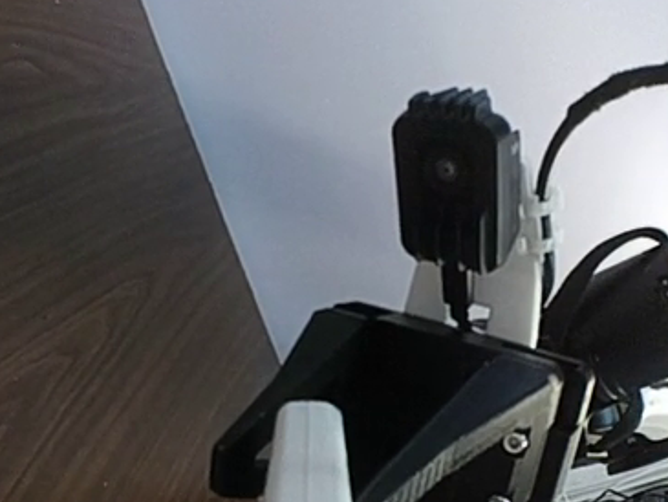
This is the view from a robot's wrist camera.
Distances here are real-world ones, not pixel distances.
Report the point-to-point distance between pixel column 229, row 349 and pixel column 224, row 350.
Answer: 0.016 m
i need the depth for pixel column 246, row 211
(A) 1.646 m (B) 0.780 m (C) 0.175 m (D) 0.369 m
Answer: (B)
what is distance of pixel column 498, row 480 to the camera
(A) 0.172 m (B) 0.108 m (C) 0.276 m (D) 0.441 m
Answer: (A)
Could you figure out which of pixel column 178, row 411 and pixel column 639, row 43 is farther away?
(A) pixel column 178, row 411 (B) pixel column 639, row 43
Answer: (B)
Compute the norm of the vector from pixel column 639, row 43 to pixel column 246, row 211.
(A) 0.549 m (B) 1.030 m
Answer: (A)
